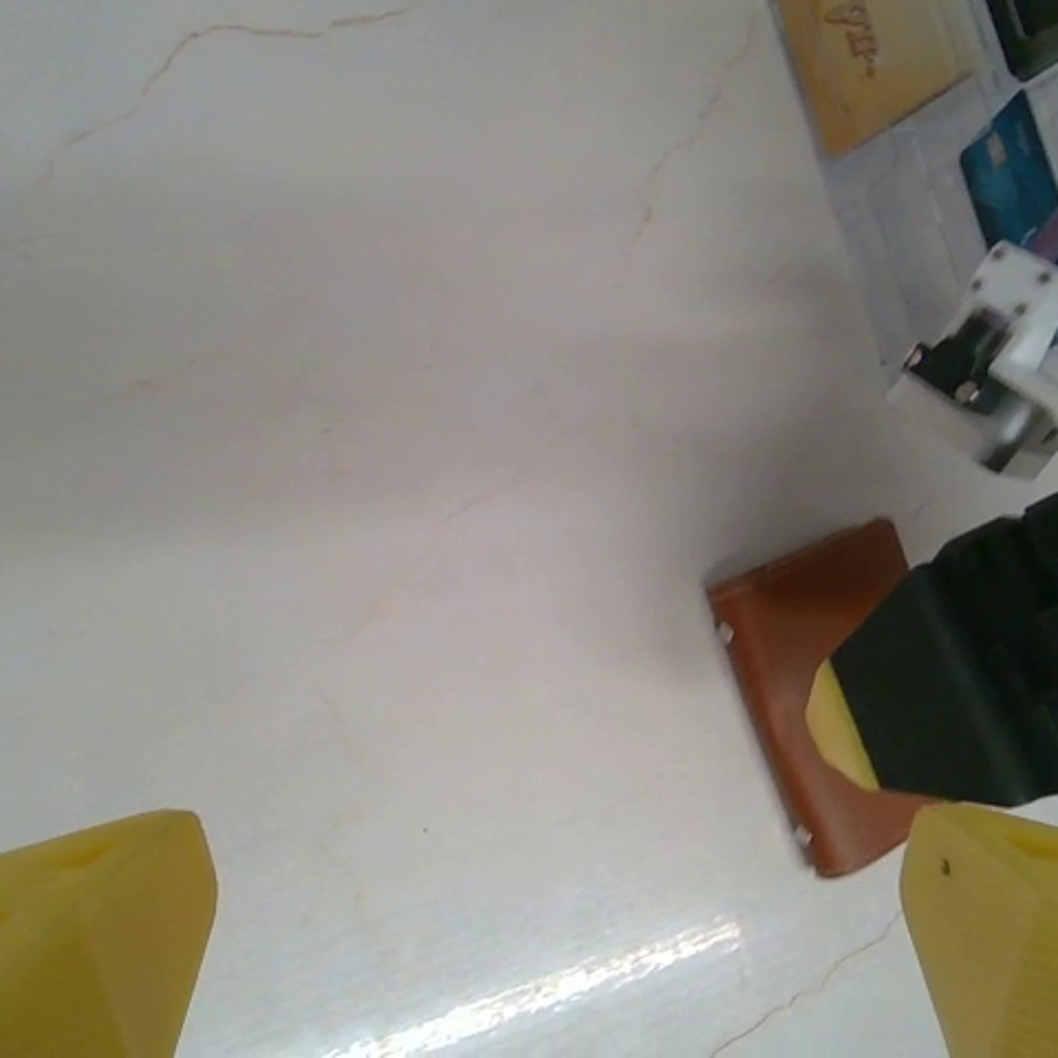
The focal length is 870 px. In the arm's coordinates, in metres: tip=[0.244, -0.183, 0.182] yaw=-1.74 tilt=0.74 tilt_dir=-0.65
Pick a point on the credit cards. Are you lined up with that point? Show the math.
Credit cards: at (1021, 181)
Where the gripper would land, going straight down: (326, 759)
Offset right in the picture ~ 0.226 m
Offset up in the picture ~ 0.196 m
Picture right, in the arm's axes = (cos(yaw), sin(yaw)) = (cos(-1.74), sin(-1.74)) = (-0.168, -0.986)
Picture up, in the arm's axes = (-sin(yaw), cos(yaw)) = (0.986, -0.168)
Move = offset right * picture right + offset up * picture up = 0.226 * (-0.168, -0.986) + 0.196 * (0.986, -0.168) = (0.155, -0.256) m
New position = tip + move = (0.244, -0.183) + (0.155, -0.256) = (0.399, -0.439) m
Length of the move = sqrt(0.155**2 + (-0.256)**2) = 0.299 m
Lined up (within 0.02 m)? 0.299 >= 0.02, so no
